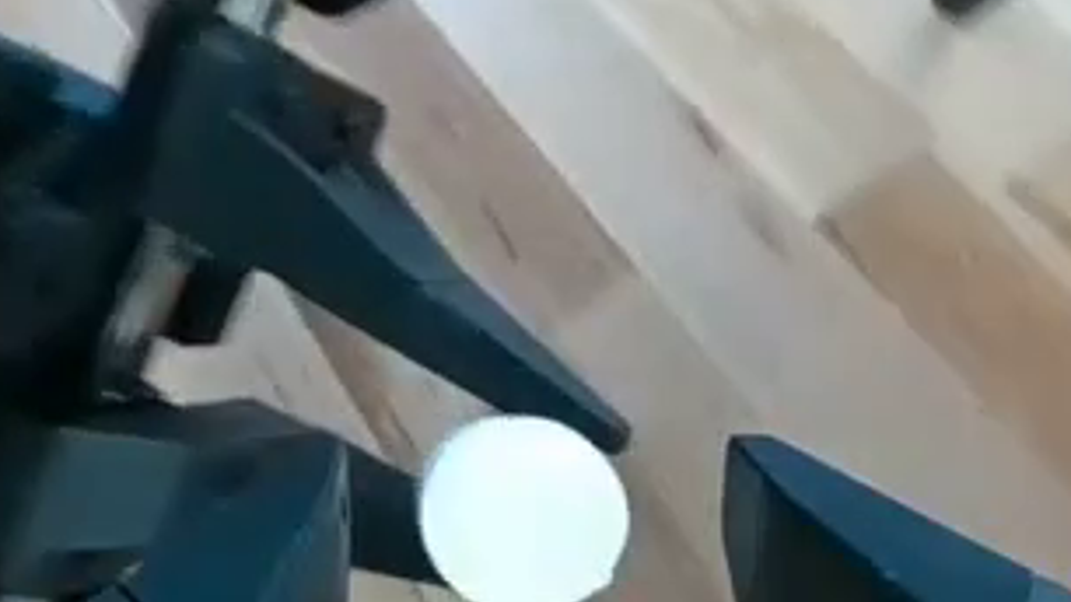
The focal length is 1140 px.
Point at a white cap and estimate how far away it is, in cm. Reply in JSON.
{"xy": [519, 502], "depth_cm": 14.3}
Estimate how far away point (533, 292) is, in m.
0.317
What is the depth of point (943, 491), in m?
0.263
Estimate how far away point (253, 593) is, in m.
0.073
